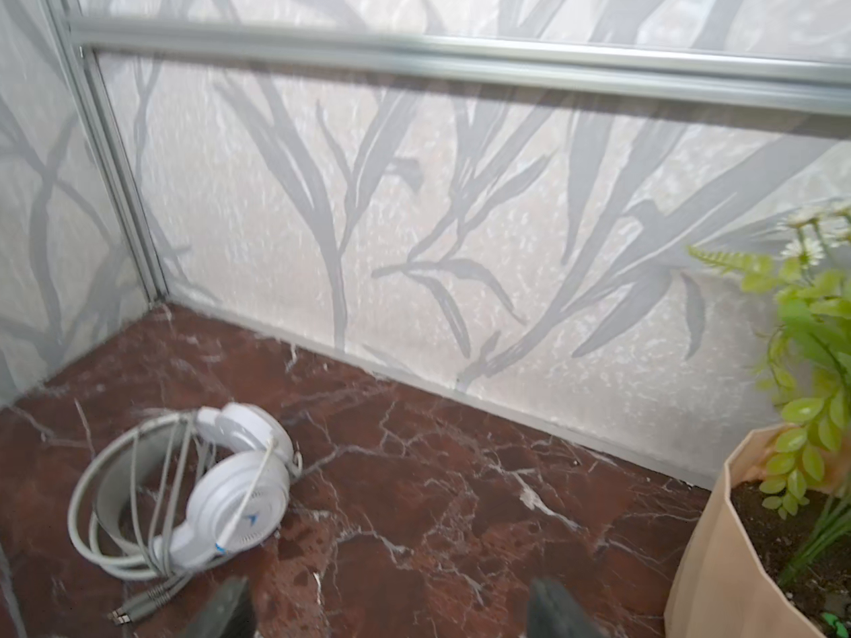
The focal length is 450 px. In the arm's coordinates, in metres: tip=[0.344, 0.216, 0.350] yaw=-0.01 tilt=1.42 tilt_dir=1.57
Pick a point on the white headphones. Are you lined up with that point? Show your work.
White headphones: at (236, 503)
Where the gripper would land, going straight down: below the picture
Error right in the picture: about -0.135 m
Error up in the picture: about 0.210 m
Picture right, in the arm's axes = (cos(yaw), sin(yaw)) = (cos(-0.01), sin(-0.01)) = (1.000, -0.010)
Picture up, in the arm's axes = (-sin(yaw), cos(yaw)) = (0.010, 1.000)
Move = error right * picture right + error up * picture up = -0.135 * (1.000, -0.010) + 0.210 * (0.010, 1.000) = (-0.133, 0.211) m
New position = tip + move = (0.344, 0.216) + (-0.133, 0.211) = (0.211, 0.427) m
Length of the move = sqrt((-0.133)^2 + 0.211^2) = 0.249 m
Lined up (within 0.02 m)? 0.249 >= 0.02, so no
